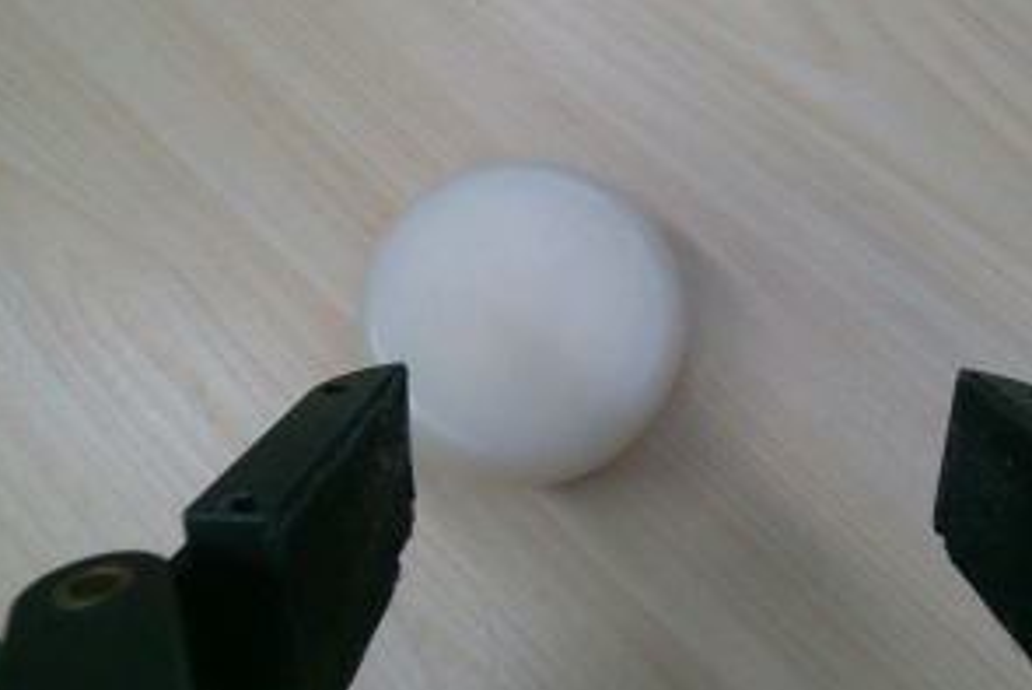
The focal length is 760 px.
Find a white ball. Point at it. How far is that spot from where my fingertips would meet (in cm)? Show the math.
Where the fingertips would meet: at (660, 397), depth ≈ 11.2 cm
White ball: at (522, 323), depth ≈ 14.4 cm
Forward = object depth − fingertip depth = 14.4 − 11.2 = 3.2 cm
Right of the fingertips ≈ -2.3 cm
Down from the fingertips ≈ -1.2 cm
Straight-line distance = √(forward² + right² + down²) = √(3.2² + (-2.3)² + (-1.2)²) = 4.1 cm
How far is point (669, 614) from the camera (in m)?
0.17
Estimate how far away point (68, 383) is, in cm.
18.2
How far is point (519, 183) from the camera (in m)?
0.15
